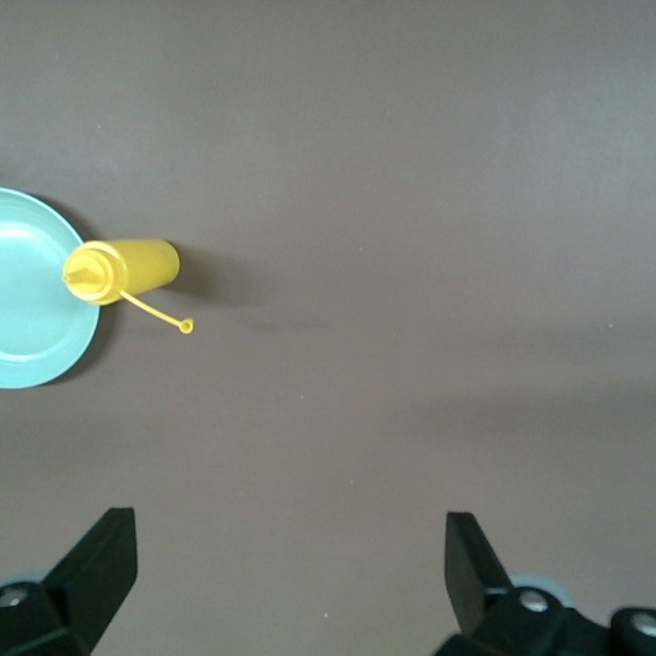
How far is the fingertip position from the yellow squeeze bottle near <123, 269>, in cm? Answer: 29.5cm
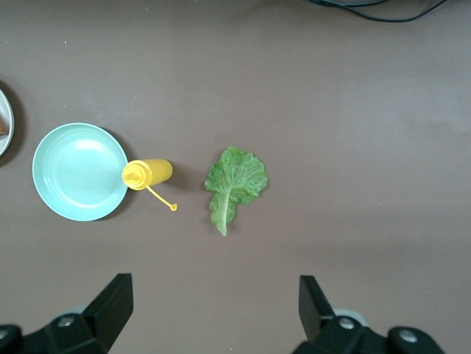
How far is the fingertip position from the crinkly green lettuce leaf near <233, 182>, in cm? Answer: 41.0cm
